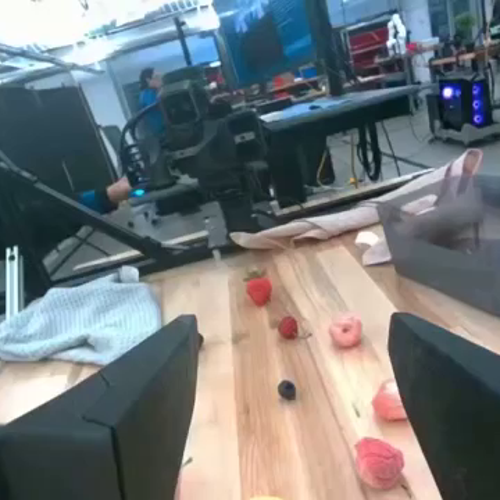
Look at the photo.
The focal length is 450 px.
- If a photographer sorted just the dark berry near (285, 388) and the red strawberry near (257, 285) into near and far layers, would the red strawberry near (257, 285) go in the background or the foreground?
- The background
- A graduated filter darkens the photo progressively toward its top edge. Which of the dark berry near (285, 388) or the red strawberry near (257, 285) gets darkened more?
- The red strawberry
- When handing tools across in bottom-to-top image order, which of the red strawberry near (257, 285) or the dark berry near (285, 388) passes over last?
- The red strawberry
